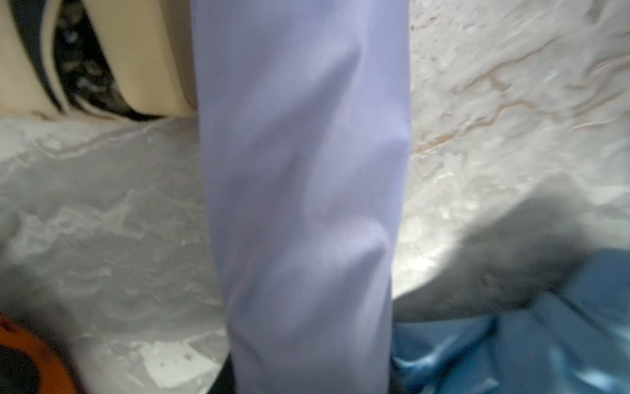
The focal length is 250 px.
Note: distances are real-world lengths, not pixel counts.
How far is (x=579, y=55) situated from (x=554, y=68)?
0.011m

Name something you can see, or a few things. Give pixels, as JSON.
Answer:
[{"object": "lilac sleeve", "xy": [301, 181]}]

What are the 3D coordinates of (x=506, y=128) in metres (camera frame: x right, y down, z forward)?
(0.080, -0.027, 0.103)

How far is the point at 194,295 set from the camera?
4.52 inches

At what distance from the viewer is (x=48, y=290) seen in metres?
0.118

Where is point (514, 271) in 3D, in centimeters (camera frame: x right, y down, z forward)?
(8.2, 2.8, 10.7)

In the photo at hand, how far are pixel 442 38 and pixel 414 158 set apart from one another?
0.161 ft

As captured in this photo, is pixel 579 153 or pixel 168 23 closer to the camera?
pixel 168 23

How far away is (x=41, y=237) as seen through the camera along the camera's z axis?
4.60 inches

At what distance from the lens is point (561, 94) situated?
10.1cm

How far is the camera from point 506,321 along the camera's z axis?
0.324 feet

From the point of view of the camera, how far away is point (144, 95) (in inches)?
2.94

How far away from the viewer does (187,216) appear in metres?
0.113

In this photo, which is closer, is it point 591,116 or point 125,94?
point 125,94

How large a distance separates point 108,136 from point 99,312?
77 millimetres

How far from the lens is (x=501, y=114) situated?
10.3cm
